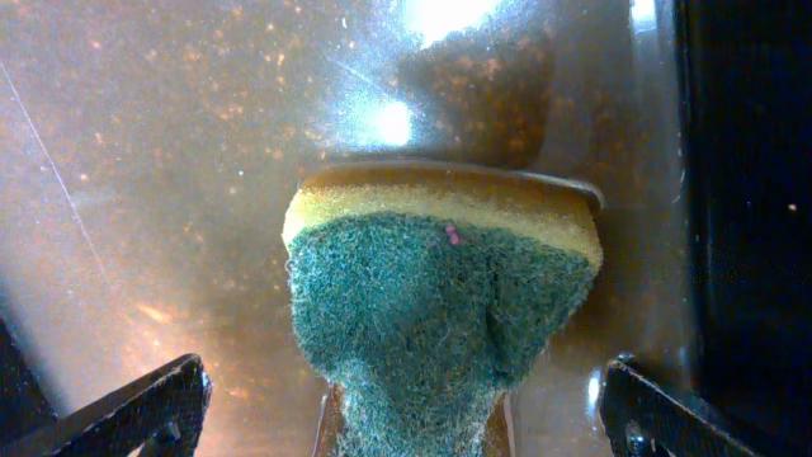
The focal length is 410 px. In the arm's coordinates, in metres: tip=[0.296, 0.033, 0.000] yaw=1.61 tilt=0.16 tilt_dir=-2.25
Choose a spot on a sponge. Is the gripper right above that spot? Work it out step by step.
Sponge: at (443, 292)
Going straight down, the gripper lands at: (401, 378)
Gap right in the image: about 0.009 m
Gap up in the image: about 0.028 m
Image right, in the arm's axes = (cos(yaw), sin(yaw)) = (cos(1.61), sin(1.61)) = (-0.039, 0.999)
Image up, in the arm's axes = (-sin(yaw), cos(yaw)) = (-0.999, -0.039)
Move = gap right * image right + gap up * image up = 0.009 * (-0.039, 0.999) + 0.028 * (-0.999, -0.039) = (-0.028, 0.008) m
Goal = tip + move = (0.296, 0.033) + (-0.028, 0.008) = (0.268, 0.041) m
Length of the move = sqrt((-0.028)^2 + 0.008^2) = 0.029 m
Lined up (within 0.02 m)? 0.029 >= 0.02, so no
